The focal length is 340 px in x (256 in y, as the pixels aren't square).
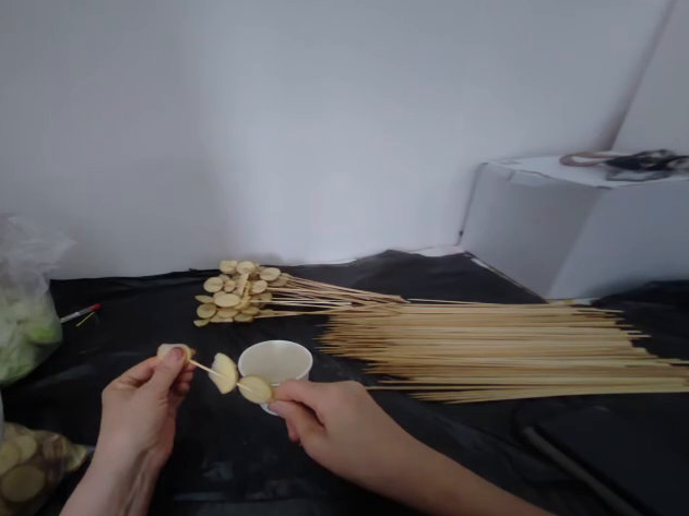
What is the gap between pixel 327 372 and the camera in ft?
1.353

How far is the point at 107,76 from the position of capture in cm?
51.7

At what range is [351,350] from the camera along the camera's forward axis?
0.455 m

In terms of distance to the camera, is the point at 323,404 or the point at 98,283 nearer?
the point at 323,404

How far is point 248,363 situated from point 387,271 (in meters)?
0.410

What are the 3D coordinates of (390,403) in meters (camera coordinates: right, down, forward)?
(0.046, 0.205, 0.382)

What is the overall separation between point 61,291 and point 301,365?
0.586 m

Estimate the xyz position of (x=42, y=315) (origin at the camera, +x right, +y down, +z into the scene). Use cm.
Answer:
(-40.3, 10.3, 36.4)

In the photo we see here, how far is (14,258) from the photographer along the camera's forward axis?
337 millimetres

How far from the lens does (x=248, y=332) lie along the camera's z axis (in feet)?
1.597

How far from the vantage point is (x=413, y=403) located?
0.384m

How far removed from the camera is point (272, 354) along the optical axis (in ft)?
1.120

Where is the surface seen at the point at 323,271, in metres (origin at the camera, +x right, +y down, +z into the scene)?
(-0.043, 0.036, 0.687)

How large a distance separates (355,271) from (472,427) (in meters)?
0.384

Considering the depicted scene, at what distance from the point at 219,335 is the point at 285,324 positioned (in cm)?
10.3

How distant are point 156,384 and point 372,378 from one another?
25.2cm

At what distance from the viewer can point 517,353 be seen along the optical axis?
0.464 metres

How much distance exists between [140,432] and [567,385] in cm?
42.1

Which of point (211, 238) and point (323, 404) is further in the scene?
point (211, 238)

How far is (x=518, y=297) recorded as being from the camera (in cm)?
61.9
